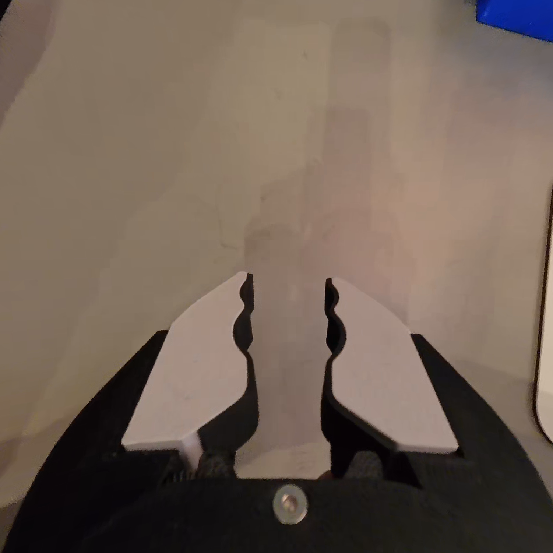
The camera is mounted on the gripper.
### Need depth of the spot at pixel column 232, row 40 from the camera. Report lengths in centimetres.
I'd say 24.5 centimeters.

### What distance separates the spot at pixel column 325, row 420 from the spot at pixel column 183, row 425 in centimetres?
I'd say 3.5 centimeters.

### ok so the spot at pixel column 544, row 124 and the spot at pixel column 186, row 435, which one is further away from the camera in this shot
Probably the spot at pixel column 544, row 124.

### Is the spot at pixel column 268, row 341 at less than 50 centimeters from the camera? (Y/N)
Y.

### Tell me the distance from the viewpoint to the spot at pixel column 183, row 425. Report lengths in centimetres.
It's roughly 6.5 centimeters from the lens.

